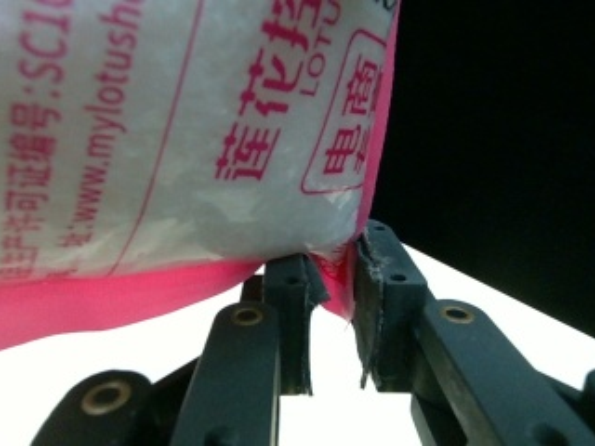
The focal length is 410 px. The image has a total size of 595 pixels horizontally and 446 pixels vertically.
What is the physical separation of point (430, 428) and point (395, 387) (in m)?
0.01

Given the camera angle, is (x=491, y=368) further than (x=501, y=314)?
No

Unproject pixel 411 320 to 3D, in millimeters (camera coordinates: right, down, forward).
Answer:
(22, 19, 78)

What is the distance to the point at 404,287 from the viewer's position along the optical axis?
0.248 ft

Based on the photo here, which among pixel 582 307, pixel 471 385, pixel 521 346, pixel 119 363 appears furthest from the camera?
pixel 582 307

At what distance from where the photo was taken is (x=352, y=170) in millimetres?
80

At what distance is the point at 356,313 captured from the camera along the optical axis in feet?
0.30

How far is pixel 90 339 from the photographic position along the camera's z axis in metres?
0.19

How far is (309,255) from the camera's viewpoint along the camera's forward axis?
0.292 feet

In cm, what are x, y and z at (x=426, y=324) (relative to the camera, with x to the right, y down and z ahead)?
(2.3, 1.8, 7.1)

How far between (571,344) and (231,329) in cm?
28.4

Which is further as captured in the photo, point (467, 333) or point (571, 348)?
point (571, 348)

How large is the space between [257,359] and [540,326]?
28.2 centimetres

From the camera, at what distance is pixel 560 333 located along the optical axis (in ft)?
0.90

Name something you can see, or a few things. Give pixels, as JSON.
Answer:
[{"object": "bag", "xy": [131, 140]}]

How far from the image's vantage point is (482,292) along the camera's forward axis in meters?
0.30

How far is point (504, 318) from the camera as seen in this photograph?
0.903 ft

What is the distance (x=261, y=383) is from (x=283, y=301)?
0.072 feet
